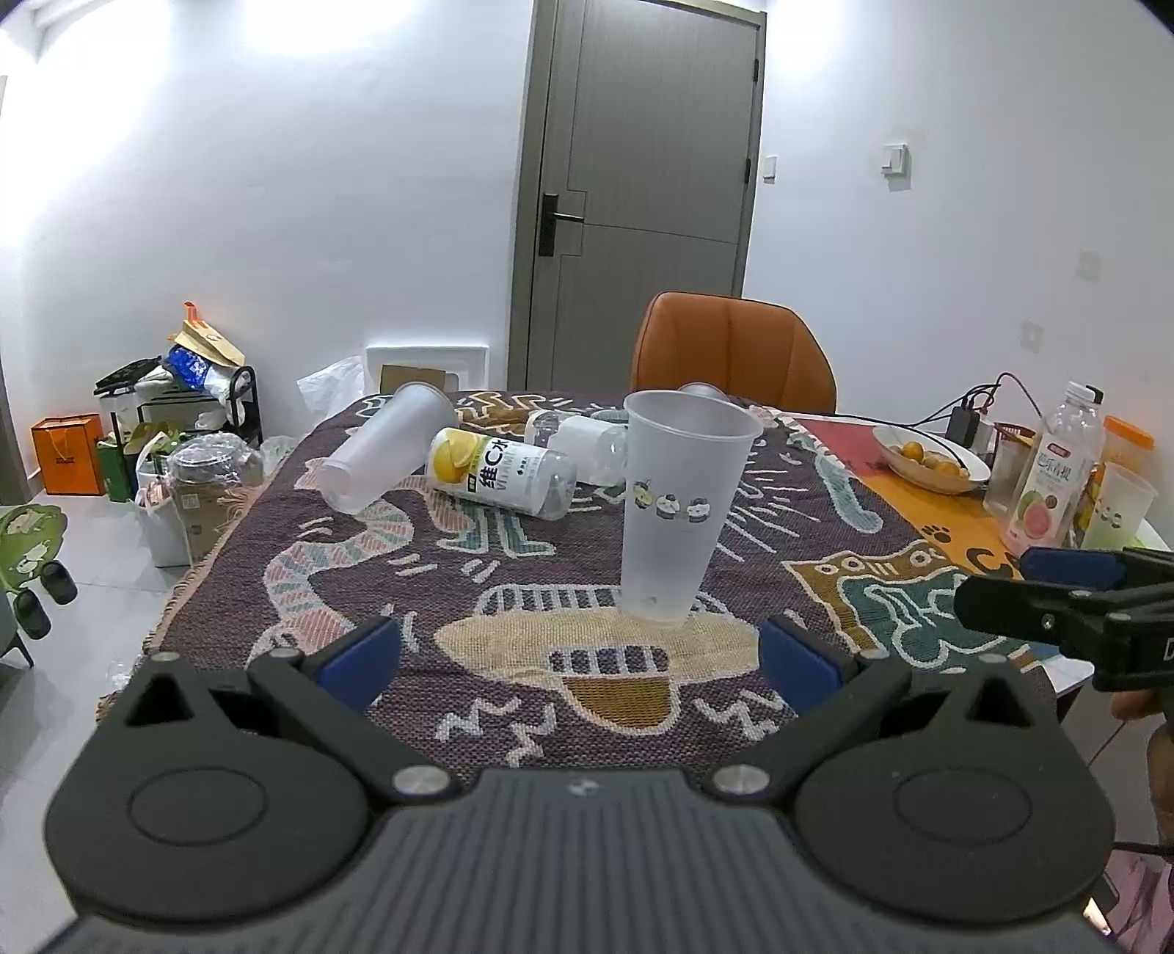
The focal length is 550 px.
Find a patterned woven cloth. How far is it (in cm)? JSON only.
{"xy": [523, 664], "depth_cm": 32.3}
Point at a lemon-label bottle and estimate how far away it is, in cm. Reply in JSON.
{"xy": [486, 468], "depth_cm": 45.9}
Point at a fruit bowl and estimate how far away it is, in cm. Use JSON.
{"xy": [890, 439], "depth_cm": 73.5}
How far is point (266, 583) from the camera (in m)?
0.360
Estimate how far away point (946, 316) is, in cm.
97.3
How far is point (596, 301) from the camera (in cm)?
189.3
